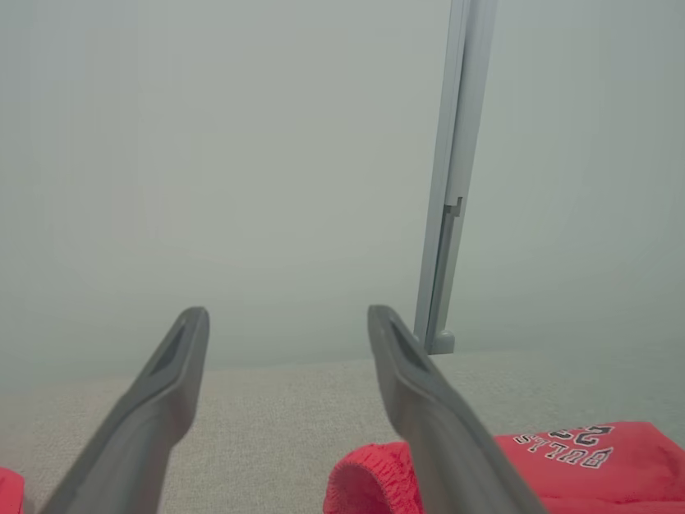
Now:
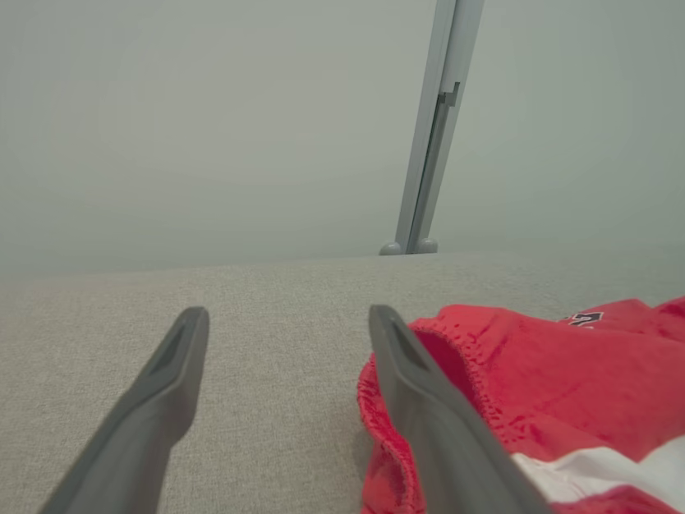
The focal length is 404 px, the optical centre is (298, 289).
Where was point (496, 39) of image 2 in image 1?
[491, 161]
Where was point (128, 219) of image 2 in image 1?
[171, 320]
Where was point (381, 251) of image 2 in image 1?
hidden
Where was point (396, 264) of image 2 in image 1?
hidden
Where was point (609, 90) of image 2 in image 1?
[601, 197]
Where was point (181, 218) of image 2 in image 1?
[217, 319]
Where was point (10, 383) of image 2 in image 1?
hidden
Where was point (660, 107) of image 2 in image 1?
[653, 208]
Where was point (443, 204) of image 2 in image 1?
[456, 301]
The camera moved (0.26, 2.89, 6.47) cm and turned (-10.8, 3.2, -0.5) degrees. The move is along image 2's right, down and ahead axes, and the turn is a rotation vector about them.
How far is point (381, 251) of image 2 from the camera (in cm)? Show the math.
Match in image 1: hidden, so can't triangulate
Depth: about 73.7 cm
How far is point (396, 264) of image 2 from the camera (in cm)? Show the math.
Match in image 1: hidden, so can't triangulate
Depth: about 40.4 cm
